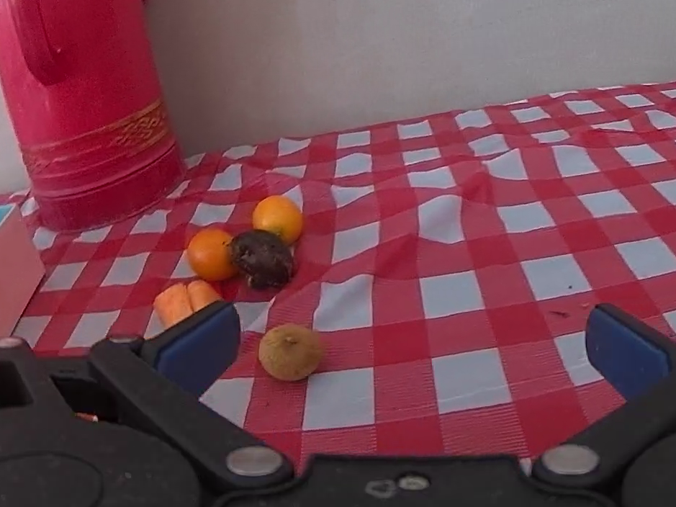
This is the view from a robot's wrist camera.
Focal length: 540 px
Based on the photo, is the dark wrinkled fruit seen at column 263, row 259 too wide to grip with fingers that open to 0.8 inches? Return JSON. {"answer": true}
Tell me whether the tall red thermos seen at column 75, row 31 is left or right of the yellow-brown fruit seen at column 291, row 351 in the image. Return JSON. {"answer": "left"}
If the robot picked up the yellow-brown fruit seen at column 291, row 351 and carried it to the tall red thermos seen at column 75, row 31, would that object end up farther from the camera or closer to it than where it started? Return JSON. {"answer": "farther"}
